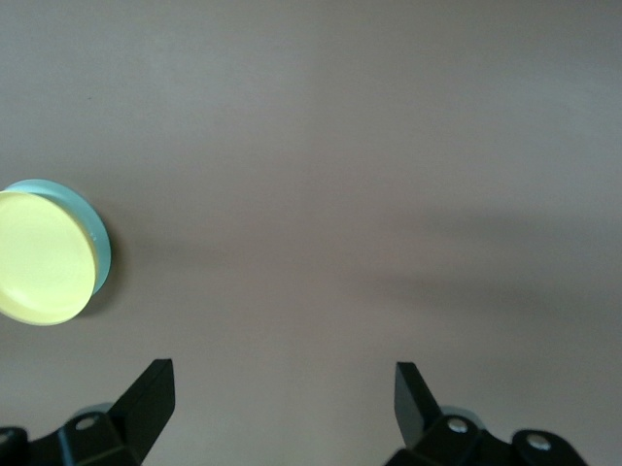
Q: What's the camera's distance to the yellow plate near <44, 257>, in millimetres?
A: 509 millimetres from the camera.
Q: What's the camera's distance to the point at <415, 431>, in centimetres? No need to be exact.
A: It's 12 centimetres away.
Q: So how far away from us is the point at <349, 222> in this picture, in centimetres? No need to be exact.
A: 48 centimetres from the camera.
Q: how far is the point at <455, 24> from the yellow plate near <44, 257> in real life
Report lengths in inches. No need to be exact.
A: They're about 23 inches apart.
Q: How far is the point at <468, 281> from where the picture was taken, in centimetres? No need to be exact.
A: 48 centimetres from the camera.
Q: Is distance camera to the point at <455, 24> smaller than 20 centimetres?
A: no
